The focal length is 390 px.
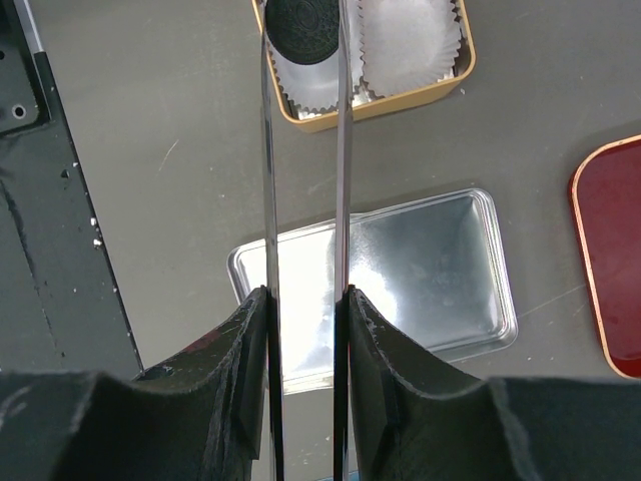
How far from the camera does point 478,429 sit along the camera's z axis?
40mm

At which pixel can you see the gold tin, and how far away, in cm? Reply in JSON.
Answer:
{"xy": [401, 101], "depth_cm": 24.0}

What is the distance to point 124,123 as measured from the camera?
0.946ft

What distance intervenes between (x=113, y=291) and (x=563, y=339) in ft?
1.13

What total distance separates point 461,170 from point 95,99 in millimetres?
271

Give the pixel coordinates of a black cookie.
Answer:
(302, 28)

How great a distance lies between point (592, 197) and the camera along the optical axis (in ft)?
0.88

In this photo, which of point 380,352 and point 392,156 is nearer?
point 380,352

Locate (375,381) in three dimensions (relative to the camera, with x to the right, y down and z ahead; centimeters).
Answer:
(1.1, 2.8, 8.1)

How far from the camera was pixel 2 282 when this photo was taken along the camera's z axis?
12.17 inches

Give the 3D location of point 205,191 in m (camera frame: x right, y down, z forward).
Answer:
(-0.085, -0.039, 0.291)

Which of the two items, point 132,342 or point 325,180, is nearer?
point 325,180

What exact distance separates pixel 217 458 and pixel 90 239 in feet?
0.95

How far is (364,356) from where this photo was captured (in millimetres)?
97

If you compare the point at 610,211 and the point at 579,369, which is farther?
the point at 579,369

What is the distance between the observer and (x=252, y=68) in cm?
27.6

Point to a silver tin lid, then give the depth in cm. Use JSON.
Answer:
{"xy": [401, 277], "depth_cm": 29.0}

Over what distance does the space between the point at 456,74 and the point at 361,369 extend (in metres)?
0.21

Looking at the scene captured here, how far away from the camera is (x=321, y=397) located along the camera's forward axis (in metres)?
0.31

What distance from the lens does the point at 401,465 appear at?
65 millimetres
